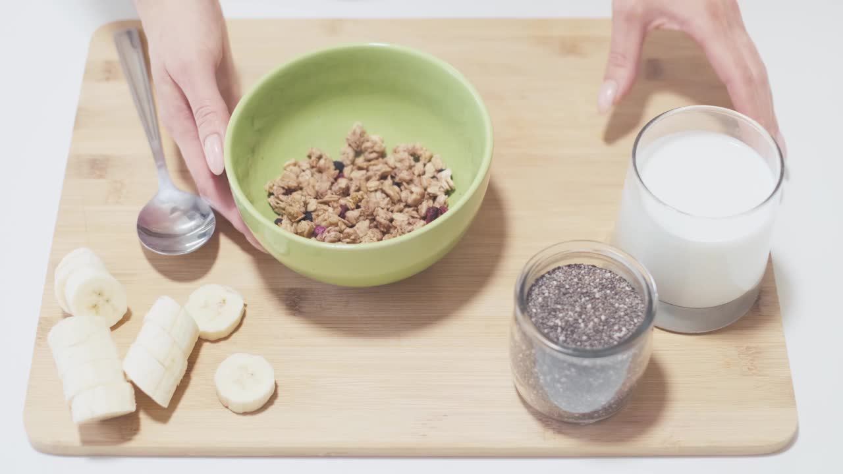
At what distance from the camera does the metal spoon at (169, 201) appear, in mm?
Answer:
~755 mm
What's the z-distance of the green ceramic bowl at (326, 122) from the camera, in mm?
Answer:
~777 mm
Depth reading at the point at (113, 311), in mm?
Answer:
~711 mm
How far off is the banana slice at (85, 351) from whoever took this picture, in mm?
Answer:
~678 mm
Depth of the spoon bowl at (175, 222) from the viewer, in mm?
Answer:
~746 mm
